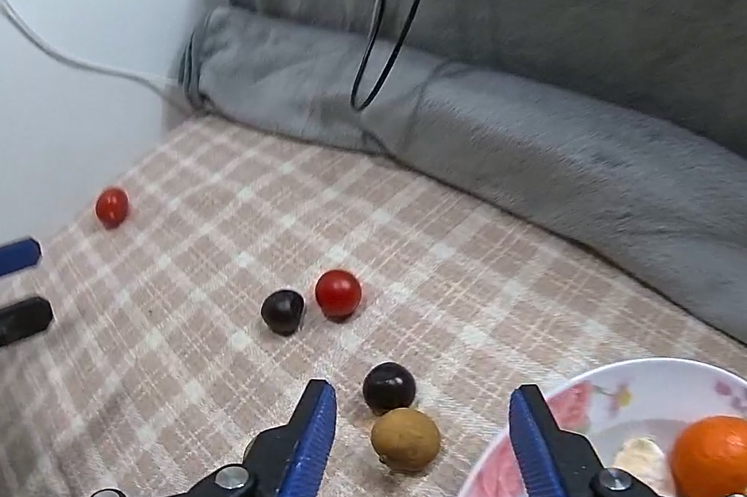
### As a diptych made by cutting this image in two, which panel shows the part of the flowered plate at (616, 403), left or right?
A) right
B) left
A

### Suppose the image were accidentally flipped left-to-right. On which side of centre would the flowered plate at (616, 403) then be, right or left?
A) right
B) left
B

